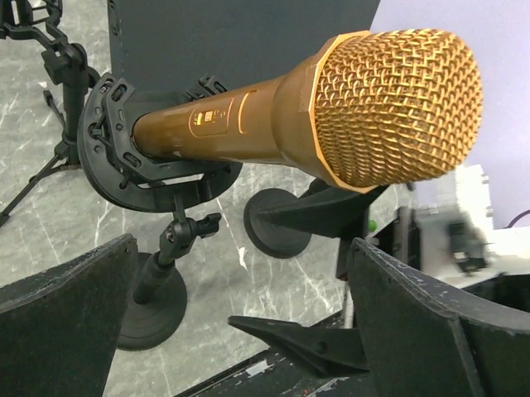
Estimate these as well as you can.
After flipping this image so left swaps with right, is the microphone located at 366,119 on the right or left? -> left
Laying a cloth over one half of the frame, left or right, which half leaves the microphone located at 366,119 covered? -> right
